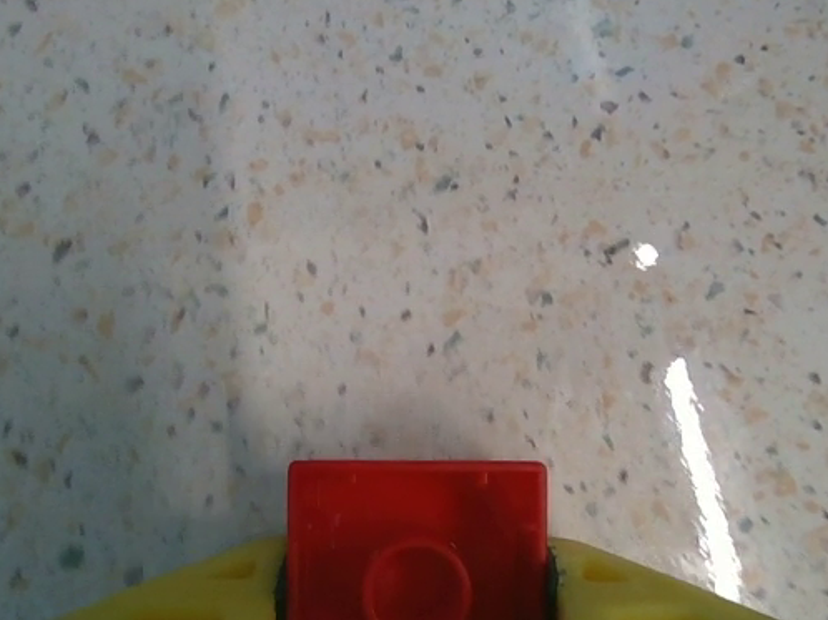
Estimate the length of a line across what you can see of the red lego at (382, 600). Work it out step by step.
Actual size ≈ 3.2 cm
Opposite edges: (286, 600), (549, 600)
Apparent size = 549 − 286 = 263 px
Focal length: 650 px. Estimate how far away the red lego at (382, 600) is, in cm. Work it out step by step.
Distance = focal length × actual size / apparent size = 650 × 3.2 / 263 = 7.9 cm
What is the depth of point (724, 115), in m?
0.116
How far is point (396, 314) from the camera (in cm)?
10.7
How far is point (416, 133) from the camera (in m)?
0.114
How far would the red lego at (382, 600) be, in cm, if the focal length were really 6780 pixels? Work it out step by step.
Distance = focal length × actual size / apparent size = 6780 × 3.2 / 263 = 82.5 cm
